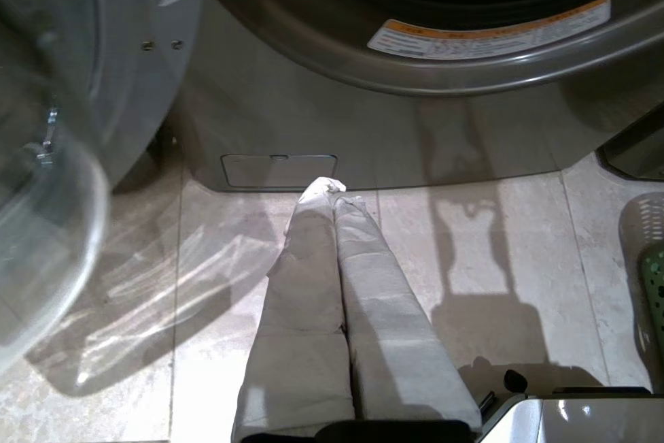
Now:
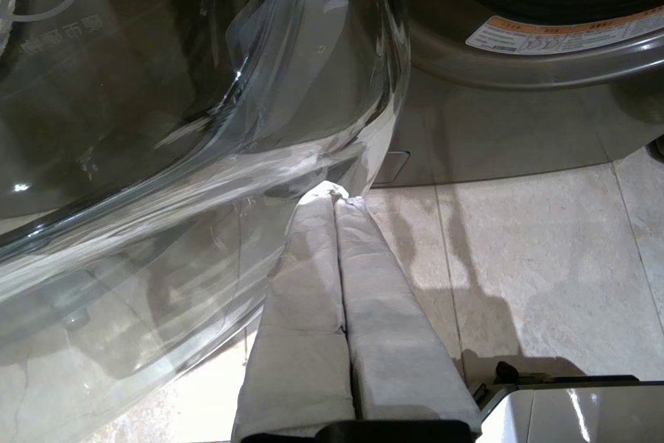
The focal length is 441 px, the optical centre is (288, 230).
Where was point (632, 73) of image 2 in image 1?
[545, 81]
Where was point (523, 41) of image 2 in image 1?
[429, 45]
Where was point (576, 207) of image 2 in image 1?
[521, 215]
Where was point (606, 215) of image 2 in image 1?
[551, 224]
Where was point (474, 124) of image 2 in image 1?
[396, 129]
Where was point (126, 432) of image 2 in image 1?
[47, 429]
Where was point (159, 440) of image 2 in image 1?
[80, 438]
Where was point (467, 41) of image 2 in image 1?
[370, 45]
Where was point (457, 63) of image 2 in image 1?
[363, 68]
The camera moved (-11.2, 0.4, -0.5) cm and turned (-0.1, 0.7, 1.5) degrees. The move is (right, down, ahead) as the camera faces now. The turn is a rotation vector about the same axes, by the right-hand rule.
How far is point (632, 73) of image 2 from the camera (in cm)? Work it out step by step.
Match in image 1: (545, 81)
Lens distortion: too large to triangulate
Estimated depth ≈ 47.9 cm
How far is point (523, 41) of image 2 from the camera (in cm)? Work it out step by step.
Match in image 1: (429, 45)
Lens distortion: small
Corrected for the turn = (429, 45) rotated by (0.1, -0.7, -1.5) degrees = (418, 41)
Parallax in x = 418 - 523 = -105 px
Pixels from centre = 418 - 288 = 130 px
Depth = (focal length · move right - pixels from centre · move ahead) / parallax = (441 · (-11.2) - 130 · (-0.5)) / (-105) = (-4939.2 - (-65)) / (-105) = -4874.2 / (-105) = 46.4 cm
